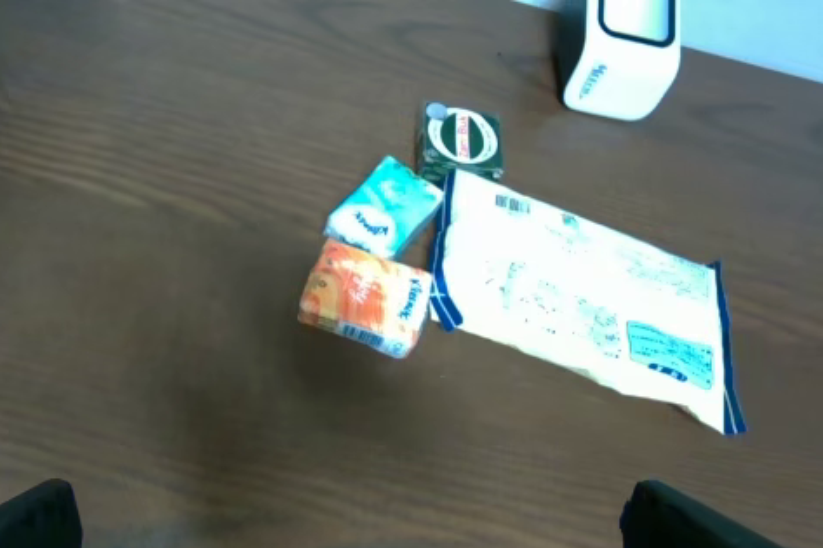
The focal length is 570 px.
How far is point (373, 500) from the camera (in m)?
0.32
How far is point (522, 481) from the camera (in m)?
0.34
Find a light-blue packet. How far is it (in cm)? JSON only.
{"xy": [380, 218], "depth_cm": 37.0}
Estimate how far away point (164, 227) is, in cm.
37.3
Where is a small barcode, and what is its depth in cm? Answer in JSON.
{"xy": [510, 202], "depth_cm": 38.4}
